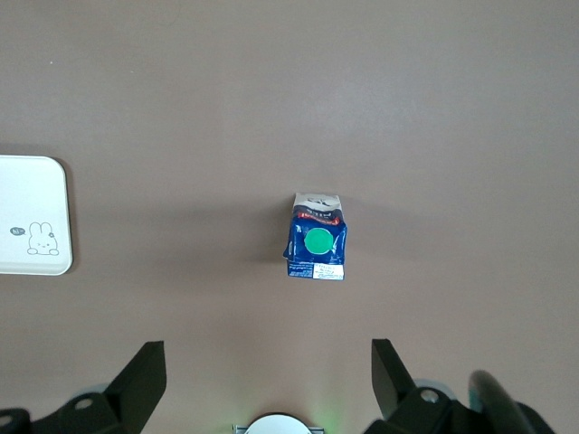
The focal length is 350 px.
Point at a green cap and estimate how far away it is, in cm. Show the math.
Position in the image: (318, 240)
Endpoints: (304, 241), (333, 241)
Size in the image = 333 - 304 = 29 px
Real size ≈ 3.5 cm
Distance from the camera = focal length · real size / size in the image = 350 · 3.5 / 29 = 42.2 cm
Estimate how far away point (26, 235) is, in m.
0.643
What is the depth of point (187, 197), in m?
0.628
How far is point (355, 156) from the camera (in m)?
0.606
